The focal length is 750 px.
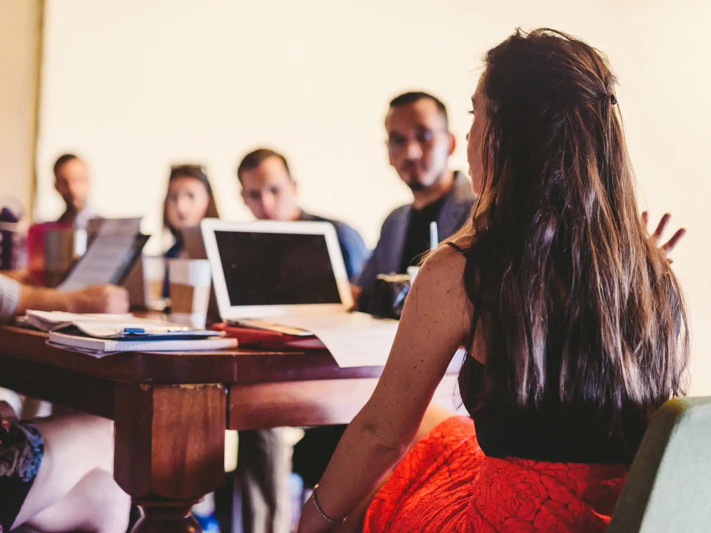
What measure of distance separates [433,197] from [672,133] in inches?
61.4

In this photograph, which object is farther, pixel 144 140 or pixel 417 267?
pixel 144 140

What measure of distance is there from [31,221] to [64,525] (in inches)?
111

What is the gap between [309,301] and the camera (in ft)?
5.37

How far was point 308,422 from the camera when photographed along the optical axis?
3.81 ft

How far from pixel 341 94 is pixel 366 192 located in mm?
560

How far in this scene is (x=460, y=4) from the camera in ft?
13.7

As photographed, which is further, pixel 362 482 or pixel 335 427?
pixel 335 427

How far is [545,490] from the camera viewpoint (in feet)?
2.91

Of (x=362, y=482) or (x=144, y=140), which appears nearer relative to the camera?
(x=362, y=482)

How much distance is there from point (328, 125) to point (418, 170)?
1.94 meters

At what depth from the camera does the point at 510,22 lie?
4.11 meters

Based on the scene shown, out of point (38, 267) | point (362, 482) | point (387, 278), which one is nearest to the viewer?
point (362, 482)

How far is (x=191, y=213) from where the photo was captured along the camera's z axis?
9.97 feet

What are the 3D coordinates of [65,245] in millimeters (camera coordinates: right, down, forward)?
(-735, -53, 1888)

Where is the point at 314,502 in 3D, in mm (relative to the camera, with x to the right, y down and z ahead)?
(-56, 324, 1025)

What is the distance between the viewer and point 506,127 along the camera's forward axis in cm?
96

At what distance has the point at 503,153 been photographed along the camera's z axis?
97 cm

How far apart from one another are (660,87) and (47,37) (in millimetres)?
2991

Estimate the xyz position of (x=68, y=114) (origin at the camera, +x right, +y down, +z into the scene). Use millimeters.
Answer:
(-1471, -780, 3822)

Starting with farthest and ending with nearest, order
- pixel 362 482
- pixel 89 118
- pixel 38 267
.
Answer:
pixel 89 118
pixel 38 267
pixel 362 482

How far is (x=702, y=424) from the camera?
28.6 inches

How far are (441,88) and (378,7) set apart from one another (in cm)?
57
